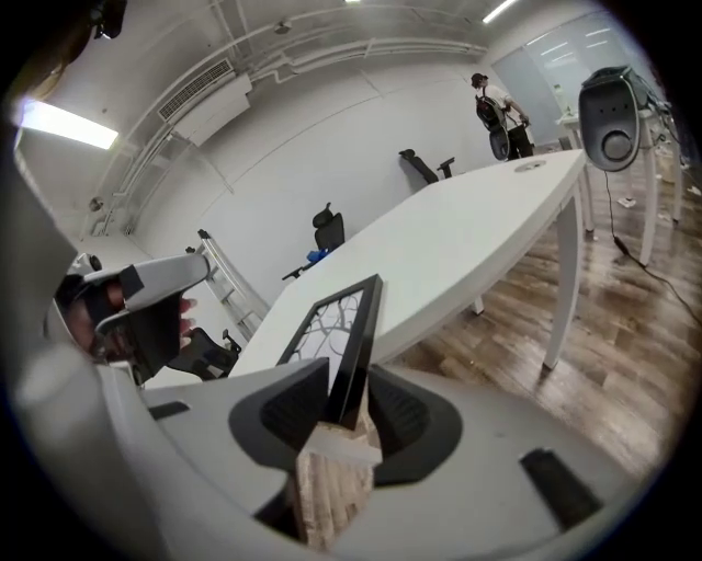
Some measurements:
Input: distance from camera to point x=348, y=167, in m?
Output: The depth is 1.99 m.
Input: Seen from the camera, which is farther off, point x=484, y=344 or point x=326, y=243?
Output: Point x=326, y=243 is farther.
Input: What's the z-distance of point x=222, y=262 from the camera, in m?
Output: It's roughly 1.83 m from the lens.
Input: What depth does the camera see point x=362, y=196 at, in m?
Output: Approximately 2.12 m.
Input: How distant is point x=326, y=243 from point x=222, y=262, in m?
Output: approx 1.43 m
Input: I'd like the distance from the camera to point x=389, y=150. Give it in m.
Output: About 2.01 m from the camera.
Input: How far back from the lens is point x=428, y=132, in m?
Output: The camera is 1.99 m from point x=428, y=132.
